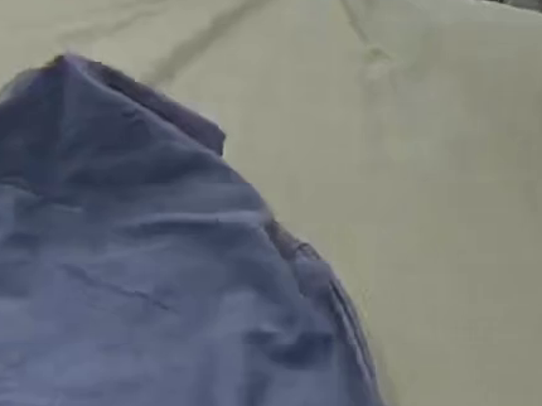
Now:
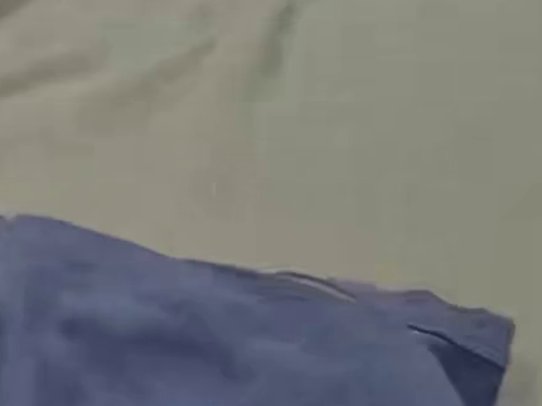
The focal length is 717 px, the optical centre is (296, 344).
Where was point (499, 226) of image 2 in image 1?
out of view
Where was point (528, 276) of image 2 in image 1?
out of view
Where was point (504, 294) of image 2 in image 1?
out of view
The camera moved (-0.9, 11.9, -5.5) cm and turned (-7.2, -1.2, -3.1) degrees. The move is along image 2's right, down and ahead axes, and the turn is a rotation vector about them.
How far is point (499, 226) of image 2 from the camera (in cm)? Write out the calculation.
In image 1: out of view, so can't triangulate
Depth by eye: about 29.7 cm
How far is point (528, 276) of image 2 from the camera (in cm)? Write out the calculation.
In image 1: out of view, so can't triangulate
Depth by eye: about 28.0 cm
